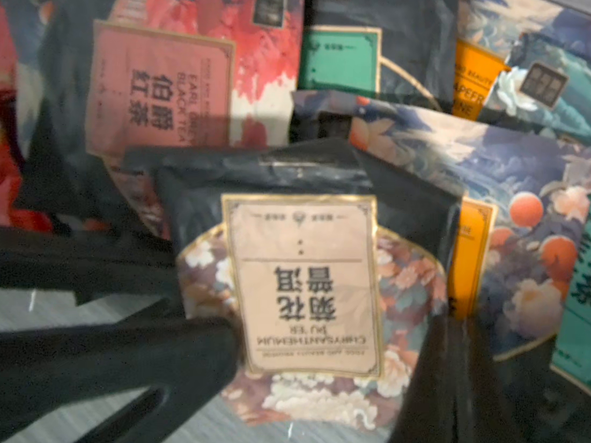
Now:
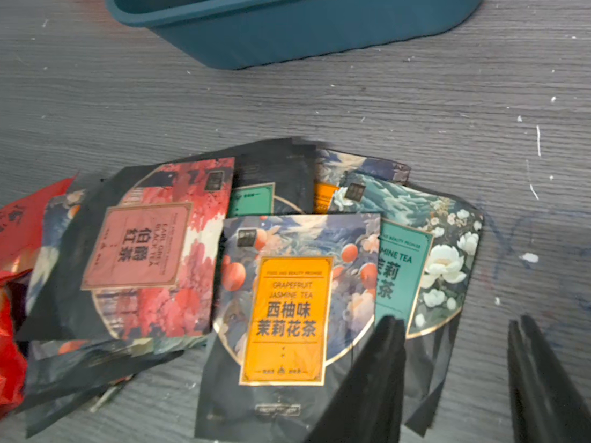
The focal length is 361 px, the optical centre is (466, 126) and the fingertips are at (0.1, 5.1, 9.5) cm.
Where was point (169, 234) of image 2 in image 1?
[202, 95]
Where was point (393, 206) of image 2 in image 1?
out of view
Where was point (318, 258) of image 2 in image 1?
[465, 203]
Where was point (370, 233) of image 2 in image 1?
[573, 182]
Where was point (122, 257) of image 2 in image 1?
[134, 116]
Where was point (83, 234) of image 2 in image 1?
[69, 58]
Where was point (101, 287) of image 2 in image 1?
[115, 157]
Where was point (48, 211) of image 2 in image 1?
[9, 2]
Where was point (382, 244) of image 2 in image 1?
out of view
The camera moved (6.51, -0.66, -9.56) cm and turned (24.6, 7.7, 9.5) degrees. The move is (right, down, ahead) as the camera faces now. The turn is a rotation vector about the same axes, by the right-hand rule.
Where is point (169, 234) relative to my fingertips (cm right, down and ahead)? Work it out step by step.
In image 1: (202, 95)
Lens distortion: small, but non-square pixels can throw off triangulation
Depth by eye ≈ 17.1 cm
Right of the camera ≈ -14.1 cm
Down from the camera ≈ 4.8 cm
Offset = (right, down, depth) - fingertips = (-14.1, 4.8, 17.1) - (0.1, 5.1, 9.5) = (-14.2, -0.3, 7.6) cm
Between the fingers? no
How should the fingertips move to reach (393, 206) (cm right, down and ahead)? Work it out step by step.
In image 1: out of view, so can't triangulate
Depth by eye ≈ 17.9 cm
Right of the camera ≈ -3.6 cm
Down from the camera ≈ 3.7 cm
Offset = (right, down, depth) - fingertips = (-3.6, 3.7, 17.9) - (0.1, 5.1, 9.5) = (-3.7, -1.4, 8.4) cm
Between the fingers? no
